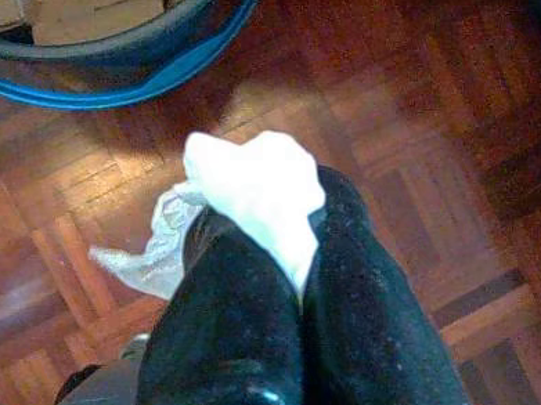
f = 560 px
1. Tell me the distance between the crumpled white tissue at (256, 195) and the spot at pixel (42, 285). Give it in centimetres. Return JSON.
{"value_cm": 62.5}
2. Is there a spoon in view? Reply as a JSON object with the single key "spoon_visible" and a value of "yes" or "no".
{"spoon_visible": "no"}
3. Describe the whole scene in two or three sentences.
Two dark gripper fingers reach up from the bottom of the view, with a crumpled white, tissue-like item at their tips. Beneath them is a reddish-brown wooden parquet floor. Part of a round container with a blue rim shows in the top left corner.
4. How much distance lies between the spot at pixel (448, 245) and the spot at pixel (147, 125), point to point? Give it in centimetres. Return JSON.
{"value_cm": 38.2}
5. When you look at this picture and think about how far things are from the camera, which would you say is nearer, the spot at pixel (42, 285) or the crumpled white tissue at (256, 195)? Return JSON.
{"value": "crumpled white tissue at (256, 195)"}
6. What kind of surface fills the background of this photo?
It is a reddish-brown wooden parquet floor.
